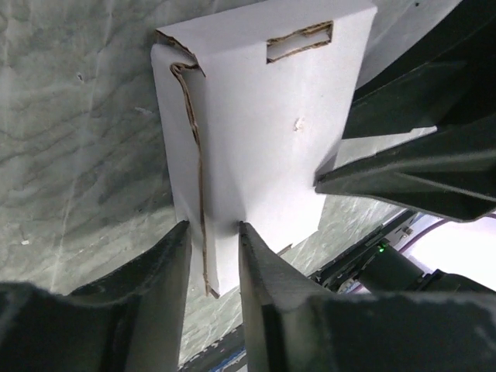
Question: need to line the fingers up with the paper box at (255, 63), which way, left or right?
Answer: right

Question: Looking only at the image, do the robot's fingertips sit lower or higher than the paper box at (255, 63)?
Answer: lower

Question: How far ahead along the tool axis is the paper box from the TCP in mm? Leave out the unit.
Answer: 13

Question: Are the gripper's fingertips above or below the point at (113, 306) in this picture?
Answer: above

